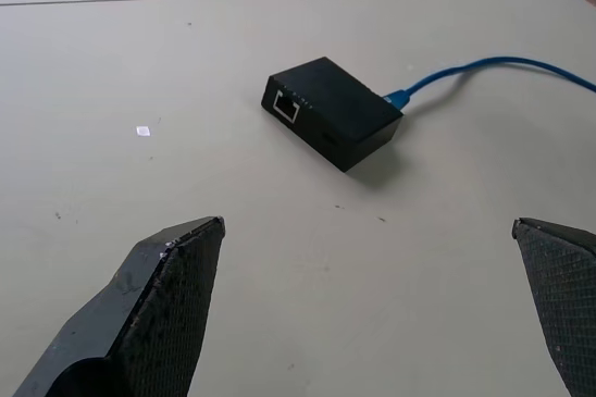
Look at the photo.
Prompt: Edge to edge, how wide is the small black box at (317,99)?
(A) 6.1 centimetres (B) 4.3 centimetres (C) 8.7 centimetres
Response: (A)

Prompt: Guess how far the small black box at (317,99) is from the lens.
(A) 99.8 centimetres (B) 21.0 centimetres (C) 59.4 centimetres (D) 35.3 centimetres
Response: (B)

